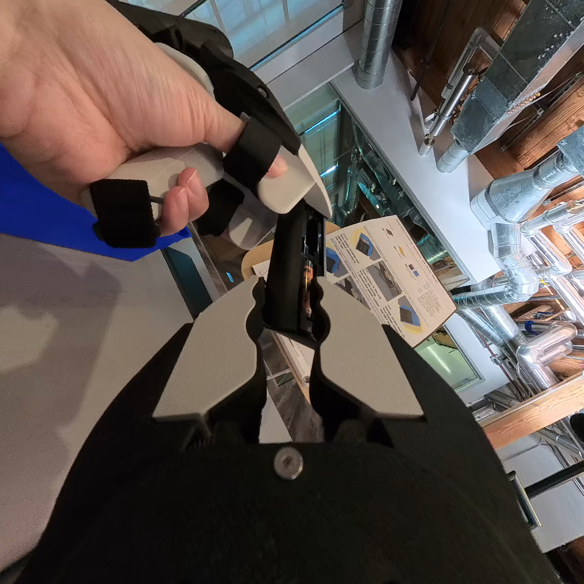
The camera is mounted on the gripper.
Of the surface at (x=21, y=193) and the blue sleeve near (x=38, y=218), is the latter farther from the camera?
Yep
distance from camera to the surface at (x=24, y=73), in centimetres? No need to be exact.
8 centimetres
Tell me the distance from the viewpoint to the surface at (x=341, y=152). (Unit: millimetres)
4898 millimetres
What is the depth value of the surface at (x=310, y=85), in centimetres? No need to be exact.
290 centimetres
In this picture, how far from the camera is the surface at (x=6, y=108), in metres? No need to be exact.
0.08 metres
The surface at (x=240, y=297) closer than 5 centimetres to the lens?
Nope
